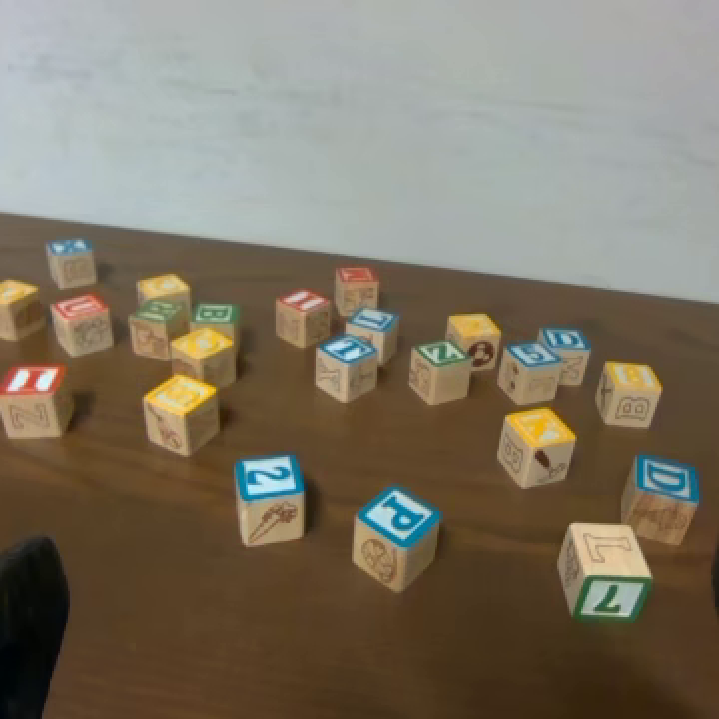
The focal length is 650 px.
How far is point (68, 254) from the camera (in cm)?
51.5
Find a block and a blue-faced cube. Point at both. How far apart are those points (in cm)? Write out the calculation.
Block: pixel (398, 522), depth ≈ 29.2 cm
Blue-faced cube: pixel (532, 366), depth ≈ 42.1 cm
Difference across the image ≈ 11.3 cm
Depth difference = 42.1 − 29.2 = 12.9 cm
Distance = √(difference across the image² + depth difference²) = √(11.3² + 12.9²) = 17.1 cm
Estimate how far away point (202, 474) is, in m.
0.356
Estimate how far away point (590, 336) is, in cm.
52.5
